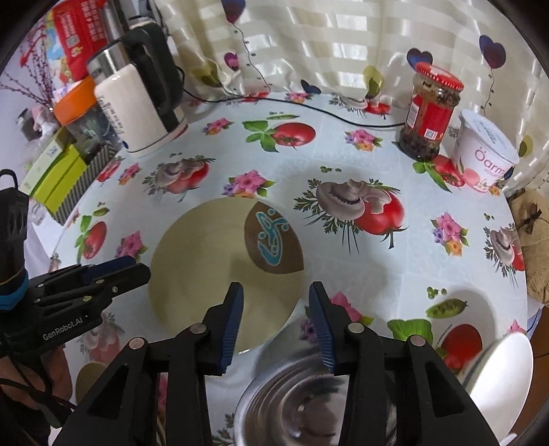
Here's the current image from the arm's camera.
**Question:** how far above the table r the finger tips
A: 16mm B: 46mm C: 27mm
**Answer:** B

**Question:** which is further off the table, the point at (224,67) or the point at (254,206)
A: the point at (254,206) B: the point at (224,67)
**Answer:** B

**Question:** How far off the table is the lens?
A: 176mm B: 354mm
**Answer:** A

